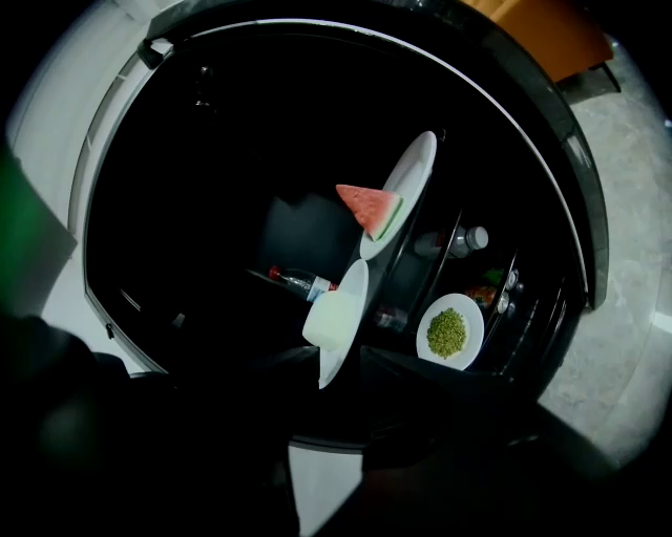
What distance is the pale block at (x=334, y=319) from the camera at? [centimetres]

15.5 centimetres

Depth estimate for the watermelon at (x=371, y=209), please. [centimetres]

15.7 centimetres

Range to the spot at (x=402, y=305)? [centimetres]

40.1 centimetres

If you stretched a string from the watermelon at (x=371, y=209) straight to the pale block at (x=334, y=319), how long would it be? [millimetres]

119 millimetres

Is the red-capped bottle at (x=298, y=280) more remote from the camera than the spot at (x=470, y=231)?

yes

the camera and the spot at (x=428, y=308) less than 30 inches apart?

yes

